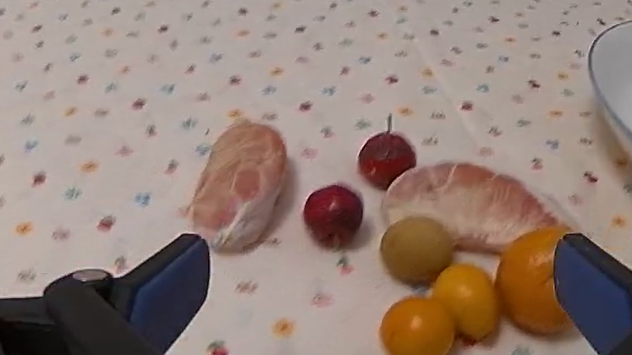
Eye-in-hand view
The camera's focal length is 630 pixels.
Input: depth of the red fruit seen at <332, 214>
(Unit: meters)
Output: 0.243 m.
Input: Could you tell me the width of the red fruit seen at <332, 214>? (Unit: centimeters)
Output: 2.3 cm.
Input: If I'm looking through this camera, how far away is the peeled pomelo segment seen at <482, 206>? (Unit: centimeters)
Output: 25.8 cm.
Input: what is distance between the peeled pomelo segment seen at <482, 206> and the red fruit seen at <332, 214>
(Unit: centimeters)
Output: 6.3 cm.
